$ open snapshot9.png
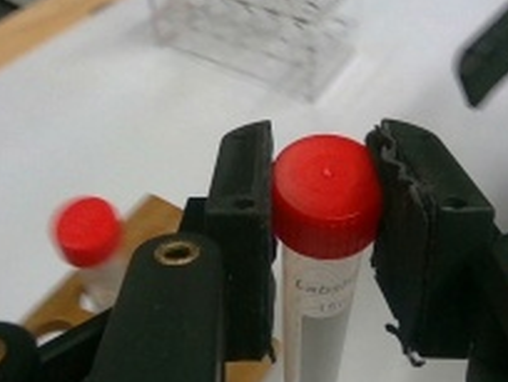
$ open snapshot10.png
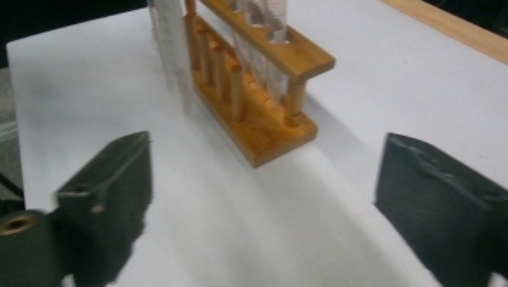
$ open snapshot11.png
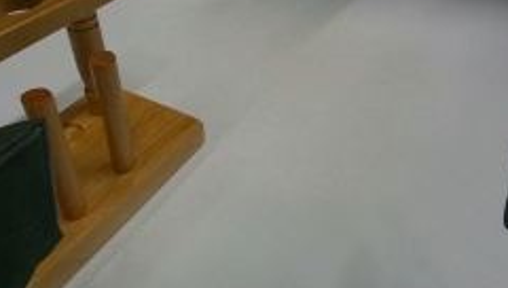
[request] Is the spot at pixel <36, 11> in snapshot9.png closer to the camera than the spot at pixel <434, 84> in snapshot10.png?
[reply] no
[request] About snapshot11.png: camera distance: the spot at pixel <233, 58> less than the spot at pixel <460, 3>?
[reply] yes
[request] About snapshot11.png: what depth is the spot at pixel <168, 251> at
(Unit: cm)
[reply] 19.0 cm
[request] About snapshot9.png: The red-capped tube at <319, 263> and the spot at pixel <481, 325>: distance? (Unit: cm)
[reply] 2.6 cm
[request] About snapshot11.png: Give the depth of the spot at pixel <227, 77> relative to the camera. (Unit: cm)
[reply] 28.3 cm
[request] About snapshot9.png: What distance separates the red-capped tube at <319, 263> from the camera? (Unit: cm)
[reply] 8.8 cm
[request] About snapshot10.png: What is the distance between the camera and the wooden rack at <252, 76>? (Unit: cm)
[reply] 29.9 cm
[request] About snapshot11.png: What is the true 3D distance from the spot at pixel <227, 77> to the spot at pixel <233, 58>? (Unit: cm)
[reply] 2.1 cm
